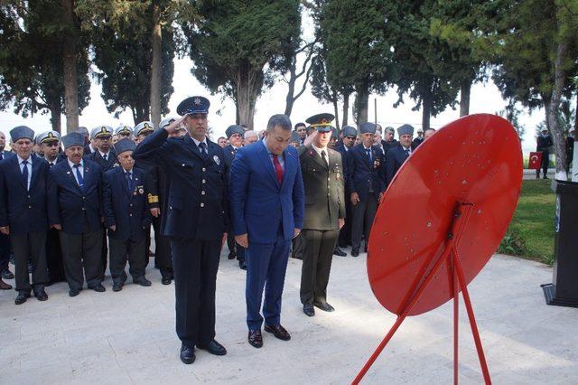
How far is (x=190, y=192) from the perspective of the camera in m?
3.65

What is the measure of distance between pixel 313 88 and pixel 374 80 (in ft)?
29.9

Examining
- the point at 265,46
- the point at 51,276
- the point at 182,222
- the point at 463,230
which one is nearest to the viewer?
the point at 463,230

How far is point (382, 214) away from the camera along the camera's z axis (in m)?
1.97

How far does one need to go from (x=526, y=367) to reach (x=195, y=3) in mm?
23045

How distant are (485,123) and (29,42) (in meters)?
19.1

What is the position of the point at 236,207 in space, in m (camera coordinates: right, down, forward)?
(-0.43, 0.12, 3.87)

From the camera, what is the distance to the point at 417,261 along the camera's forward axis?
224 centimetres

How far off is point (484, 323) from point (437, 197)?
283cm

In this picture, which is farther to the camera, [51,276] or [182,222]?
[51,276]

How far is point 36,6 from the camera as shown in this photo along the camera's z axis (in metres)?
16.8

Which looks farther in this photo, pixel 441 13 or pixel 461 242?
pixel 441 13

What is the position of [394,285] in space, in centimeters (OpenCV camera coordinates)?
(49, 43, 221)

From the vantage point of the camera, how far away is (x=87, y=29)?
1670 centimetres

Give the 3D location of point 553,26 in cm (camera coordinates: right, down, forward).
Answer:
(599, -376, 1083)

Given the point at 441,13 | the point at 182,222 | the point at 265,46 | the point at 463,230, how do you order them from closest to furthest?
1. the point at 463,230
2. the point at 182,222
3. the point at 441,13
4. the point at 265,46

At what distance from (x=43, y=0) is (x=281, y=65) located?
556 inches

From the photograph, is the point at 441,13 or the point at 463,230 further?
the point at 441,13

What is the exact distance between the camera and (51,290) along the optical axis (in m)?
5.76

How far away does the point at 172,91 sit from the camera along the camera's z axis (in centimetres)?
3238

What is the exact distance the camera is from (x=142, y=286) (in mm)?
5879

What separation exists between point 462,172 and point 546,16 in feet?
36.2

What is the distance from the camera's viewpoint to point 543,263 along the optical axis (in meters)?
6.70
